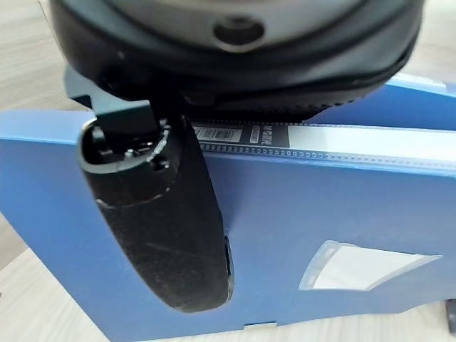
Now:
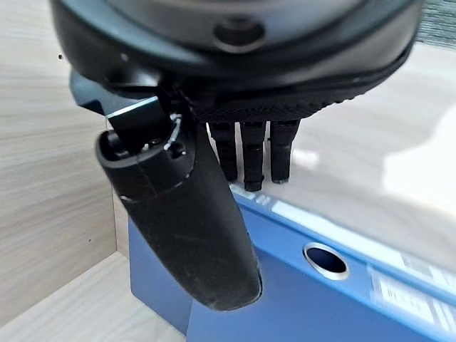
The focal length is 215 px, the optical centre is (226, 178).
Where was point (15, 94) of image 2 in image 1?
out of view
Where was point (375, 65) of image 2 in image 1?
on the gripper
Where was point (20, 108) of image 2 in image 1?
out of view
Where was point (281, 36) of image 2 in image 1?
on the gripper
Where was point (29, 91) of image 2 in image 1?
out of view
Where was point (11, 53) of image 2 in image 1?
out of view
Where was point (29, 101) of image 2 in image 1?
out of view
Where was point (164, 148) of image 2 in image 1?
moved
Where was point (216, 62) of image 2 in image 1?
on the gripper
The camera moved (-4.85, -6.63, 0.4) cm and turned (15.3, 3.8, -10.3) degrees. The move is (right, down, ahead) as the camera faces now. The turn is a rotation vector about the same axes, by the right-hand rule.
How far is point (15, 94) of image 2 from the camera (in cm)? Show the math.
Same point in image 1: out of view, so can't triangulate
Depth by eye ≈ 21.6 cm
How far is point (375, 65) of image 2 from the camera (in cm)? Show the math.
Same point in image 1: it moves with the camera, so can't triangulate
Depth by eye ≈ 5.2 cm
